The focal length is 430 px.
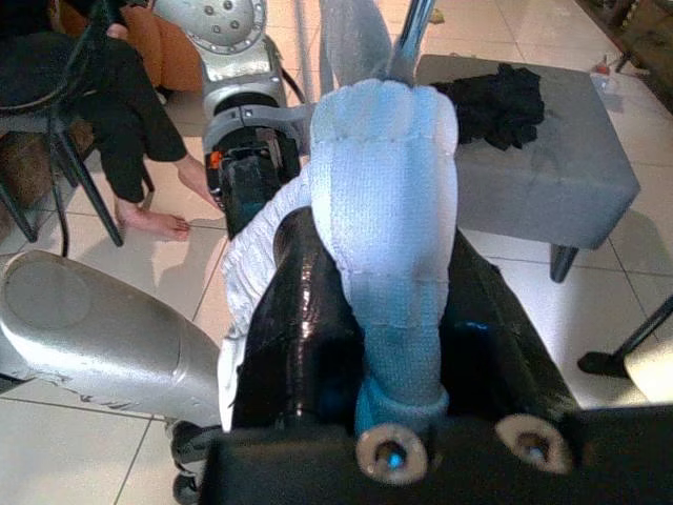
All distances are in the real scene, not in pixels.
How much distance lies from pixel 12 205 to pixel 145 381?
0.98m

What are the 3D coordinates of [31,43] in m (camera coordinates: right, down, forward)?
(-0.606, -0.400, 0.823)

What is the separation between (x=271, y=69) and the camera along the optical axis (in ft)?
0.96

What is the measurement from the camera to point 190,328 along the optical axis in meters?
0.37

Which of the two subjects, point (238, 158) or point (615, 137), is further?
point (615, 137)

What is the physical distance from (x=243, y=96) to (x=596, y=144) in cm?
90.5

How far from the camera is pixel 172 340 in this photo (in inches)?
13.54

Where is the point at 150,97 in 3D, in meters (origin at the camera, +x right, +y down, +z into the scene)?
(-0.415, -0.330, 0.923)

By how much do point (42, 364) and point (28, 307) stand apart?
0.04 meters

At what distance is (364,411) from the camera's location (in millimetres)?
60

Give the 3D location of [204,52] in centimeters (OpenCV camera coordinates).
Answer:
(-8.7, -12.6, 27.1)

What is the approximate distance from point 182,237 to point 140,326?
869mm

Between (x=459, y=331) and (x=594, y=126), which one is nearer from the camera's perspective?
(x=459, y=331)

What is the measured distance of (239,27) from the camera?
257 mm

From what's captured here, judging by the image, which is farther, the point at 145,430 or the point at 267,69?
the point at 145,430

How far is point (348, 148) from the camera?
0.06 m

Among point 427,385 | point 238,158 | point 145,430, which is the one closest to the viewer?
point 427,385

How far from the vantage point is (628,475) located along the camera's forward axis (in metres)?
0.05

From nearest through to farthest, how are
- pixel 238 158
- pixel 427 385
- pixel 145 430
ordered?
pixel 427 385 < pixel 238 158 < pixel 145 430

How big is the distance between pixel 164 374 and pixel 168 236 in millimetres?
870

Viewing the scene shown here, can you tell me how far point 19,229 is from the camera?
1112 mm

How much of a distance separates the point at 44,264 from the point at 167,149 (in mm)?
775

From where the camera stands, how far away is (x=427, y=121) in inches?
2.42
